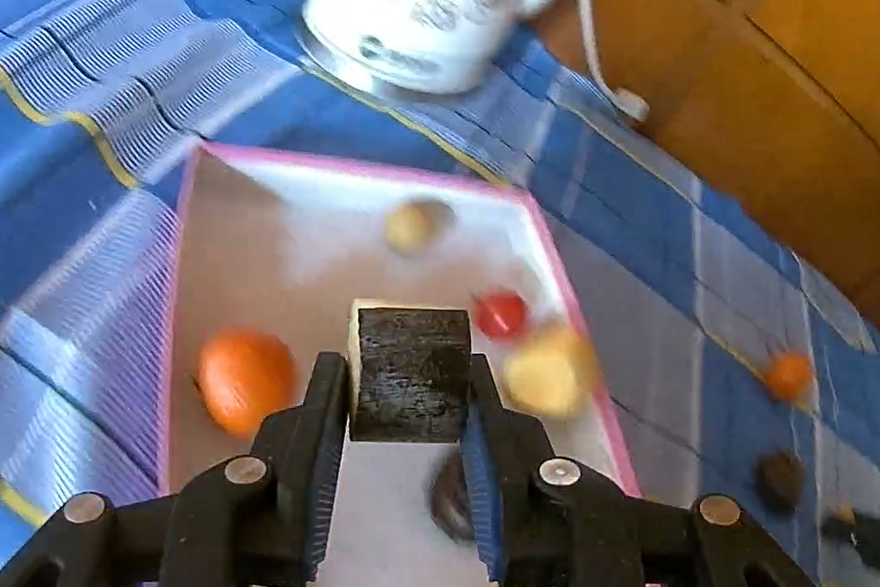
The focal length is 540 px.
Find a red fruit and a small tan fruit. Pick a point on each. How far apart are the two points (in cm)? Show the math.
Red fruit: pixel (503, 314), depth ≈ 25.1 cm
Small tan fruit: pixel (412, 225), depth ≈ 26.8 cm
Offset across the image ≈ 6.1 cm
Depth offset = 26.8 - 25.1 = 1.7 cm
Distance = √(offset across the image² + depth offset²) = √(6.1² + 1.7²) = 6.3 cm
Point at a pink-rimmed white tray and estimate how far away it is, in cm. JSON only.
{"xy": [263, 223], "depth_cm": 25.9}
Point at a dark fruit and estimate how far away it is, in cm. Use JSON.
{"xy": [448, 496], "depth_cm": 18.2}
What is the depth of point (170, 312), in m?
0.18
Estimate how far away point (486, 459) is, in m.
0.08
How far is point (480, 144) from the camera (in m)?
0.37
